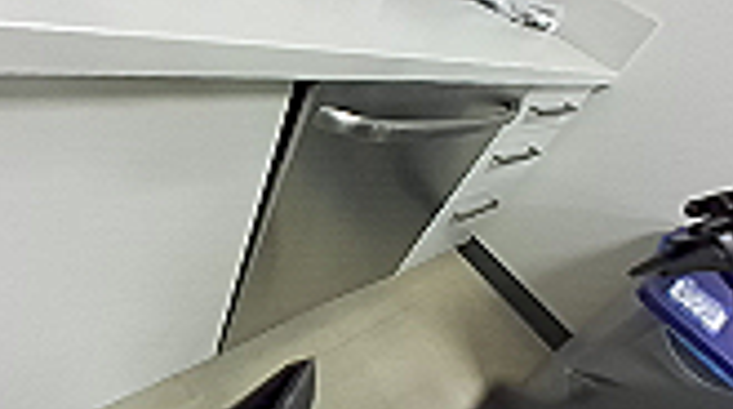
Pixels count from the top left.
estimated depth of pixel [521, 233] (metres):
1.508
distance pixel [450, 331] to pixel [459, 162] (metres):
0.687
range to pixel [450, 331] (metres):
1.408
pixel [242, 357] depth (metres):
1.069
